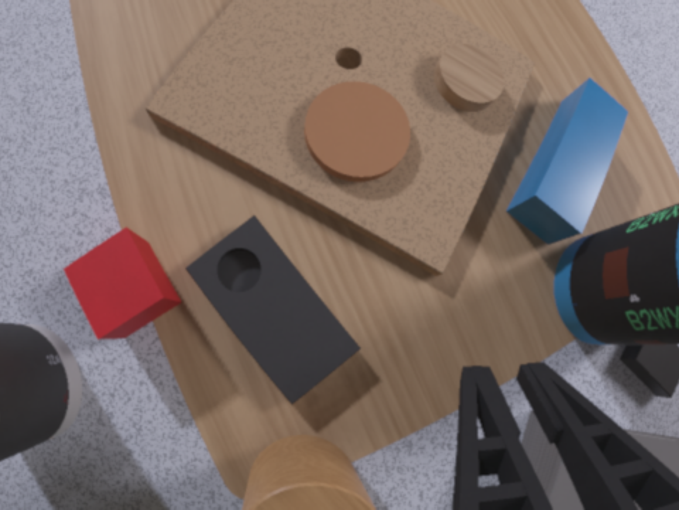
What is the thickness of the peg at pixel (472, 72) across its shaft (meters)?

0.037

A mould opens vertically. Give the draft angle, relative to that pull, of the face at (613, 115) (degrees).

90

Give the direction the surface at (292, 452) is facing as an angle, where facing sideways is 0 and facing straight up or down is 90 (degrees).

0

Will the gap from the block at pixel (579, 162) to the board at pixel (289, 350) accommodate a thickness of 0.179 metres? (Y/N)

N

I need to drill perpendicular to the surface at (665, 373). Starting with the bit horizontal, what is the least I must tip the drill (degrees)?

90

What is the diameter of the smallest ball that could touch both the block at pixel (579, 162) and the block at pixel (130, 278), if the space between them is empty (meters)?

0.169

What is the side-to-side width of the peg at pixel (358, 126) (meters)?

0.050

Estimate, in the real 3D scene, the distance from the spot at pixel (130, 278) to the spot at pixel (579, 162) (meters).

0.215

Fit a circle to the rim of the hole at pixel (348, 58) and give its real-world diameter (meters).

0.014

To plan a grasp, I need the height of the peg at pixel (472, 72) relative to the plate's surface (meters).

0.011

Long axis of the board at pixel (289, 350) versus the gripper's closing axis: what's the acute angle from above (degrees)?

50

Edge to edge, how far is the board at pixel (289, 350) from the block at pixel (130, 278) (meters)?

0.011

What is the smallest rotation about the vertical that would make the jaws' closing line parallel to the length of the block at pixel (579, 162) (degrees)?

56

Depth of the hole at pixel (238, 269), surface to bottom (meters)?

0.007

